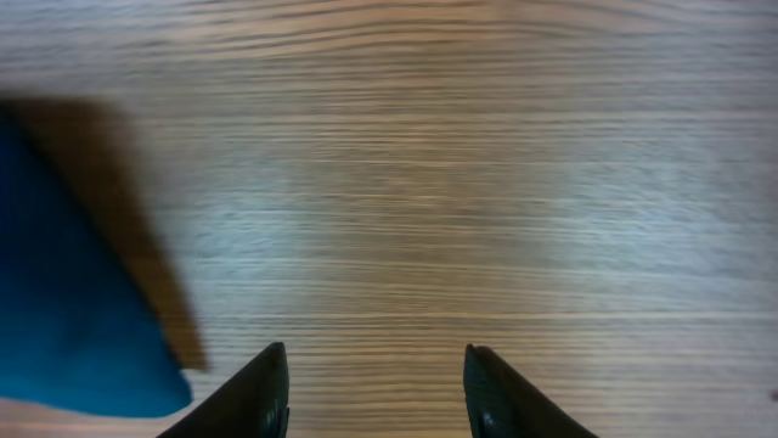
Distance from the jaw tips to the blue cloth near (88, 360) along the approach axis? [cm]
6.0
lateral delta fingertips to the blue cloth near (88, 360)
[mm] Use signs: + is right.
-134
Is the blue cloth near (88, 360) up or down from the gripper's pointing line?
down
